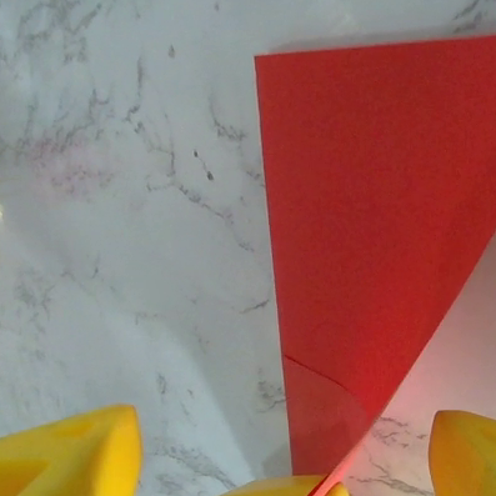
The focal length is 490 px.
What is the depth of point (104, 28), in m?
0.192
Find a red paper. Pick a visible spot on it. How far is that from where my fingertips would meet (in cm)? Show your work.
Where the fingertips would meet: pixel (286, 433), depth ≈ 9.3 cm
Red paper: pixel (401, 146), depth ≈ 11.9 cm
Forward = object depth − fingertip depth = 11.9 − 9.3 = 2.6 cm
Right of the fingertips ≈ 2.8 cm
Down from the fingertips ≈ -5.9 cm
Straight-line distance = √(forward² + right² + down²) = √(2.6² + 2.8² + (-5.9)²) = 7.0 cm
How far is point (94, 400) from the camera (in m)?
0.336
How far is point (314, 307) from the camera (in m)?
0.156
